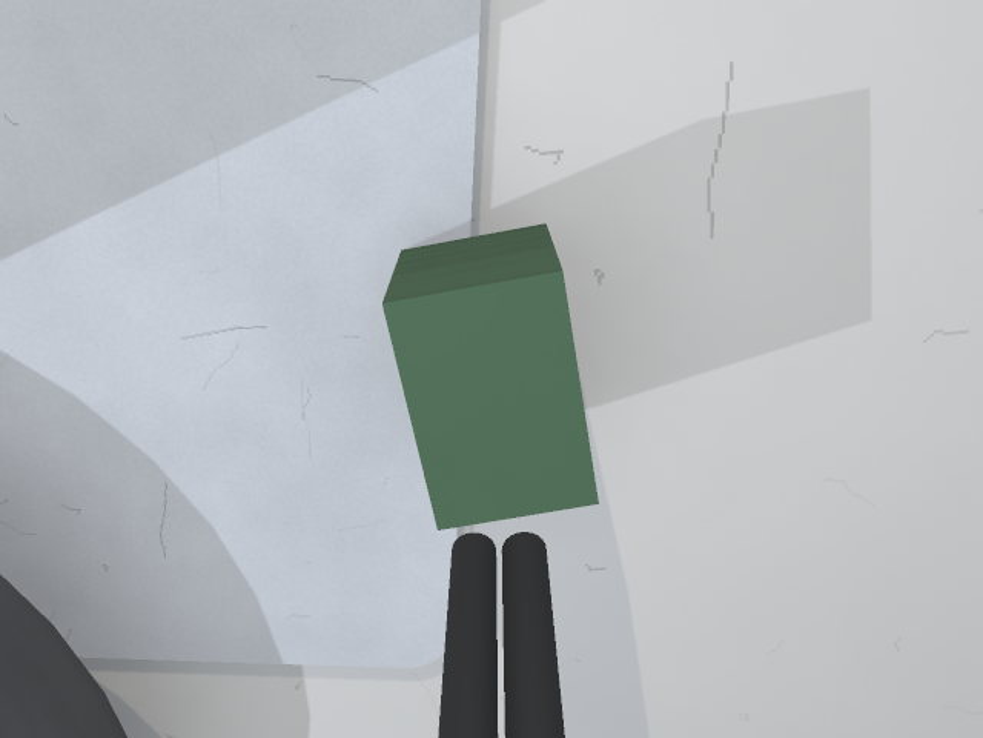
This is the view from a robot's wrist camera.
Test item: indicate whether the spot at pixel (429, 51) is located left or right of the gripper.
left
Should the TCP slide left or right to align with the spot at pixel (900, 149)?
right
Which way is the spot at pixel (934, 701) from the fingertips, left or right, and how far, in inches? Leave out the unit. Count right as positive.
5
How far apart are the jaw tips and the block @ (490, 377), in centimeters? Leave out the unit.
4
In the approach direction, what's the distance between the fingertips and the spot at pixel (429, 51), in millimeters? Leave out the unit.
85
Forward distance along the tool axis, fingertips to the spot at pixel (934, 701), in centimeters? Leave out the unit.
8
